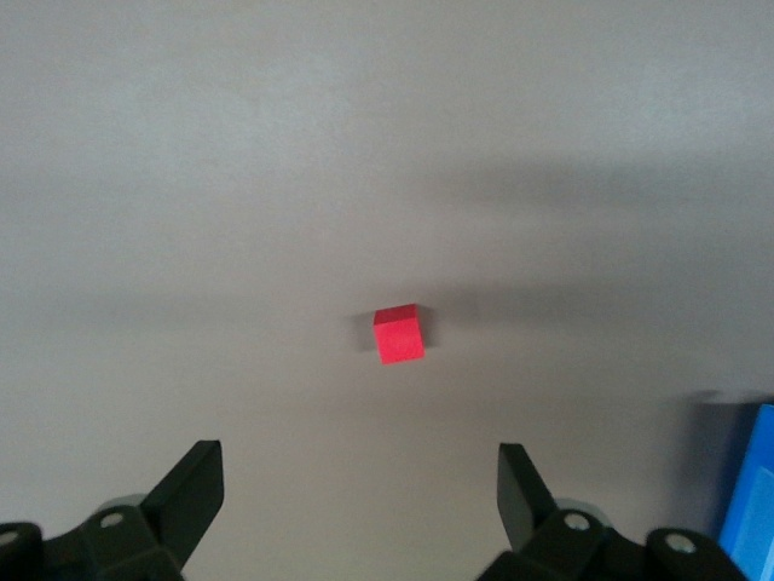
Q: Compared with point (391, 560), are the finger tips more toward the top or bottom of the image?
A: top
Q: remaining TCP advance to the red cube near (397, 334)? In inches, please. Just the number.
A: 7.6
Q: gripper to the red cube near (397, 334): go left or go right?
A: right
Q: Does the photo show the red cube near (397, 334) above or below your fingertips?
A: above
